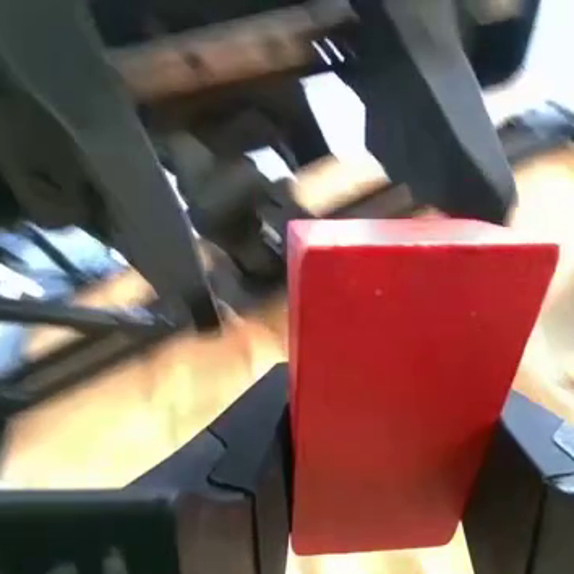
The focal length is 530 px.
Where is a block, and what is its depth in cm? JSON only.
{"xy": [414, 326], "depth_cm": 6.8}
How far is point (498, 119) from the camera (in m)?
0.60
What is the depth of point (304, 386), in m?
0.07
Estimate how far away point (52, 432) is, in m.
0.59
